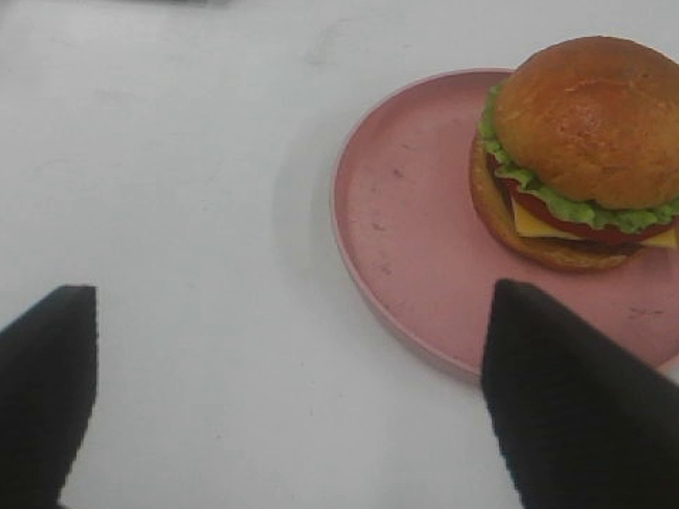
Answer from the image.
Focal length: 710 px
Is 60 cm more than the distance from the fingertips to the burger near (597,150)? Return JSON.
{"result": true}
